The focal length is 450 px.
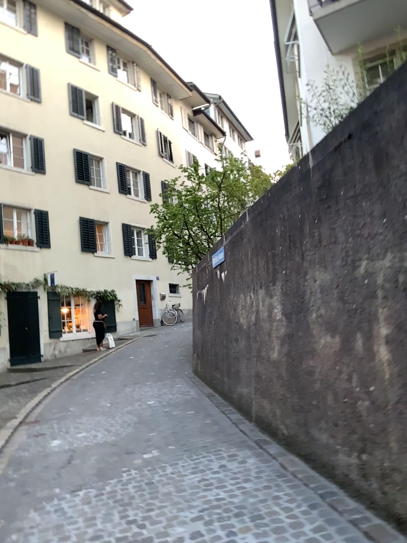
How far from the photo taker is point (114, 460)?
431 cm

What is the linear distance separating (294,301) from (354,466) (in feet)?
4.76

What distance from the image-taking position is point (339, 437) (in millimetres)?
3160

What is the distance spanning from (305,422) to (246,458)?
653 millimetres

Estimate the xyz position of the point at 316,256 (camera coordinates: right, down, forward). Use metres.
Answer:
(0.90, -0.07, 3.60)

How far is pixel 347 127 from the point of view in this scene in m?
3.10

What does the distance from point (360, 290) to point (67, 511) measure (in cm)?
264

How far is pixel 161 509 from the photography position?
3178mm

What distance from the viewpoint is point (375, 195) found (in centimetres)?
280

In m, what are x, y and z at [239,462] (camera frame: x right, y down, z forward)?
(0.32, 1.68, 3.86)

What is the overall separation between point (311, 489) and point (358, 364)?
0.98 meters

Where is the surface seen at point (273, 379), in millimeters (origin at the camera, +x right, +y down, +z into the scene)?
(697, 1121, 4438)

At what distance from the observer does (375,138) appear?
278cm

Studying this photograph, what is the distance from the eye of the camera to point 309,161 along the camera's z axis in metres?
3.74

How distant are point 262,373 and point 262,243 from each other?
137 cm

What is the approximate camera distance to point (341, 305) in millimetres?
3193

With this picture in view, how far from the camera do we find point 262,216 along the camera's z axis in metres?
4.87

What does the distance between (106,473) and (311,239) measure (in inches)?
107
